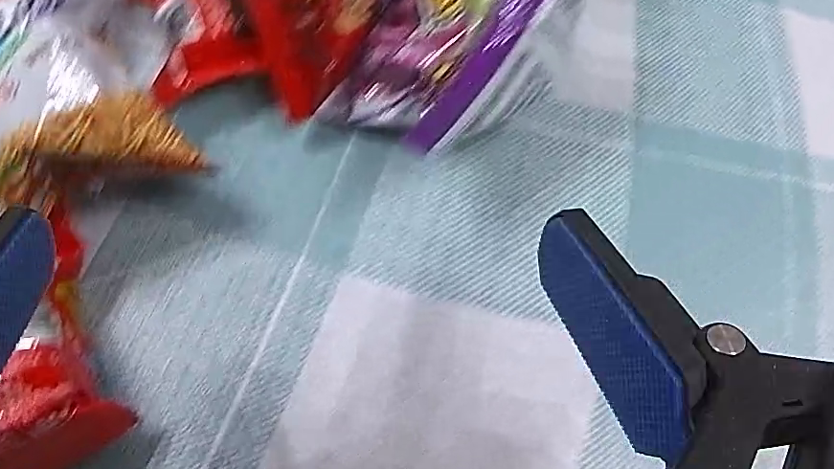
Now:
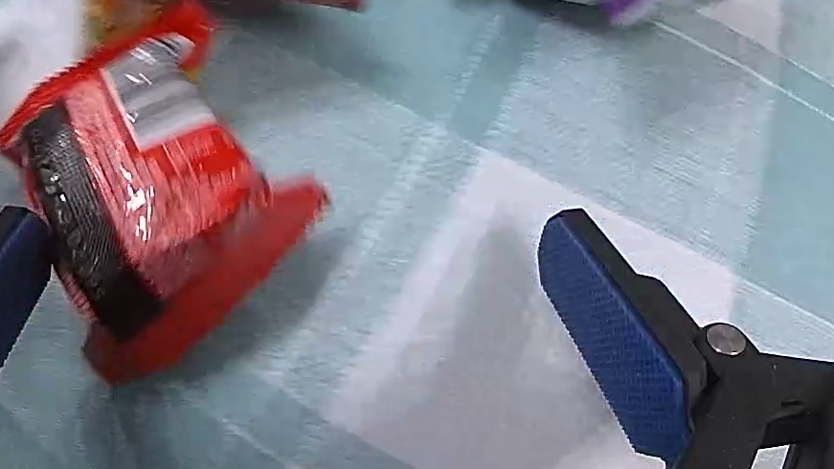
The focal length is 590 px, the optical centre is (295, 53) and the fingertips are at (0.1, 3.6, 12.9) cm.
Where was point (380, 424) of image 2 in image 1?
out of view
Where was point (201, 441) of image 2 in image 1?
out of view
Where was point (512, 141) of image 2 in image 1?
[371, 262]
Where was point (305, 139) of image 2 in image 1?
[188, 291]
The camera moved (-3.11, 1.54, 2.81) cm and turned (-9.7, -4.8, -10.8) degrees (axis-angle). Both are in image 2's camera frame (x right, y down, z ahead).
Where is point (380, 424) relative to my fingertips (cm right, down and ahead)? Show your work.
In image 1: out of view, so can't triangulate
Estimated depth ≈ 11.3 cm
Right of the camera ≈ 1.9 cm
Down from the camera ≈ 8.4 cm
From the fingertips = (right, down, depth) − fingertips = (1.9, 8.4, 11.3) − (0.1, 3.6, 12.9) = (1.8, 4.8, -1.6) cm
Between the fingers? no
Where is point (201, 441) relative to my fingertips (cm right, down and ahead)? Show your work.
In image 1: out of view, so can't triangulate
Estimated depth ≈ 11.4 cm
Right of the camera ≈ -2.2 cm
Down from the camera ≈ 9.0 cm
From the fingertips = (right, down, depth) − fingertips = (-2.2, 9.0, 11.4) − (0.1, 3.6, 12.9) = (-2.3, 5.4, -1.5) cm
Between the fingers? no
